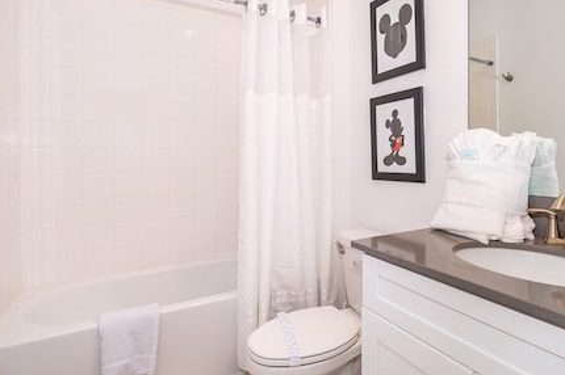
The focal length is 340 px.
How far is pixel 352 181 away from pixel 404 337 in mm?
1083

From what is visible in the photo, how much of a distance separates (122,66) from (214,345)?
1719 mm

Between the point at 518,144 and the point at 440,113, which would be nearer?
the point at 518,144

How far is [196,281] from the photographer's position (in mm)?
2443

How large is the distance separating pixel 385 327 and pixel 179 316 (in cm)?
110

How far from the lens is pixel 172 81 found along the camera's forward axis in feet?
7.69

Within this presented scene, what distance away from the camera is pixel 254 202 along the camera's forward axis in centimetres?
174

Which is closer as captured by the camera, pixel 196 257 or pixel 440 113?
pixel 440 113

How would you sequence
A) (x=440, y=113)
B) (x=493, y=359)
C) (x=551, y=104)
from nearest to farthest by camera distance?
(x=493, y=359) → (x=551, y=104) → (x=440, y=113)

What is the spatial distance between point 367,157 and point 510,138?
819 millimetres

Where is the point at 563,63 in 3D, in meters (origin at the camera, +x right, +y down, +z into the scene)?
(0.86, -0.38, 0.93)

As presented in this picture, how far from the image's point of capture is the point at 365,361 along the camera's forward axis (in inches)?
42.1

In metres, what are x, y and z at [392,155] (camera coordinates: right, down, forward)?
(0.52, -0.15, 1.56)

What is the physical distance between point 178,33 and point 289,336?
6.56 feet

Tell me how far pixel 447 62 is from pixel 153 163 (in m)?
1.86

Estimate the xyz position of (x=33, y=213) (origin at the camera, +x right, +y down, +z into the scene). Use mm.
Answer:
(-1341, 127, 2093)

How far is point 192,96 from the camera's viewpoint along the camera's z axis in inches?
94.6

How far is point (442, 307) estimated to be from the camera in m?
0.78

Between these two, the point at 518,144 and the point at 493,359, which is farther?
the point at 518,144

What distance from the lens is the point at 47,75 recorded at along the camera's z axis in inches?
81.1

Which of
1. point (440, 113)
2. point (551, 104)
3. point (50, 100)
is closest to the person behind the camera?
point (551, 104)

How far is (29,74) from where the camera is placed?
202 cm

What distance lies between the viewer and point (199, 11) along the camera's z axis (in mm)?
2364
